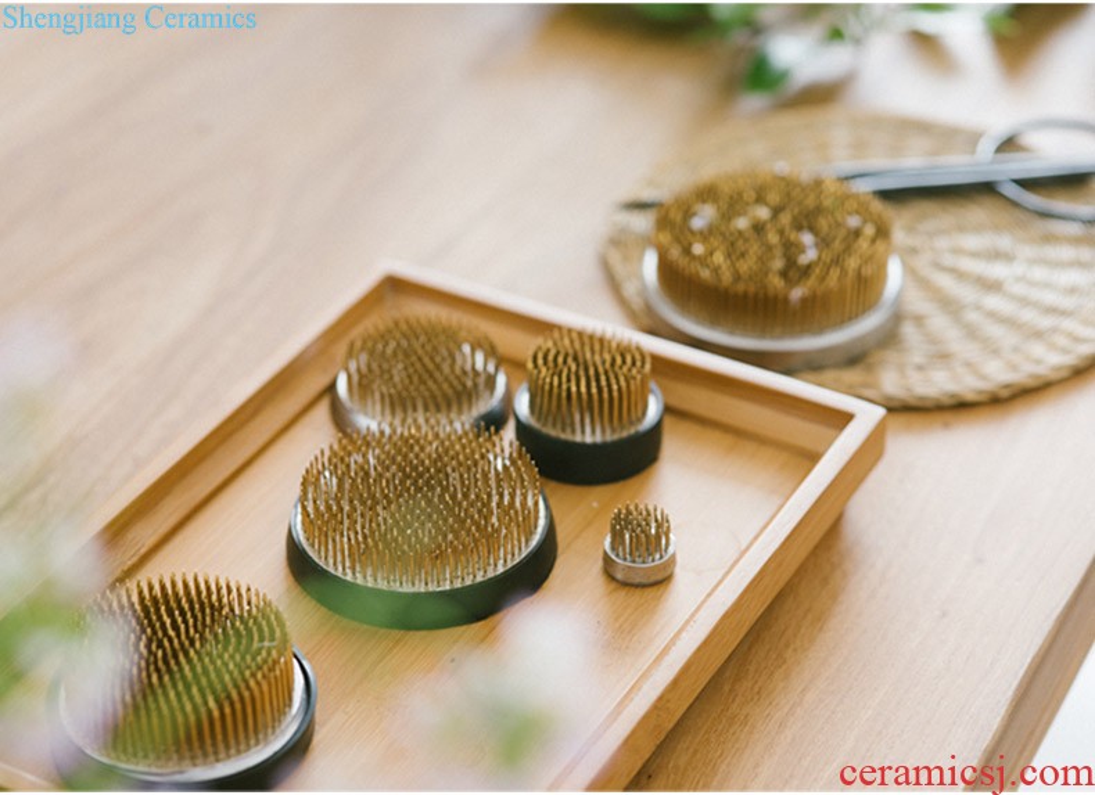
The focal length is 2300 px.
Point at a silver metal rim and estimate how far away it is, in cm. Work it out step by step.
Pixel: (783, 346)
Endpoints: (647, 305), (889, 333)
Apparent size = √((889 − 647)² + (333 − 305)²) = 244 px
Physical size ≈ 8.5 cm
Depth = focal length × physical size ÷ apparent size = 2300 × 8.5 ÷ 244 = 80.1 cm
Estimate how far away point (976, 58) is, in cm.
102.8
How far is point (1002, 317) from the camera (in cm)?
83.4
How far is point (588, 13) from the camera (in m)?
1.057
